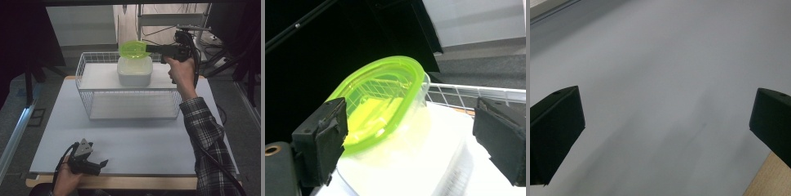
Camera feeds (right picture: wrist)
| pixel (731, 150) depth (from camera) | 12.4cm |
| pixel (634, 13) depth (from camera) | 19.3cm |
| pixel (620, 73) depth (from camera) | 15.2cm |
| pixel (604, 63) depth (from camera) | 15.6cm |
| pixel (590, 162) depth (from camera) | 11.4cm |
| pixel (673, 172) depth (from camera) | 11.4cm |
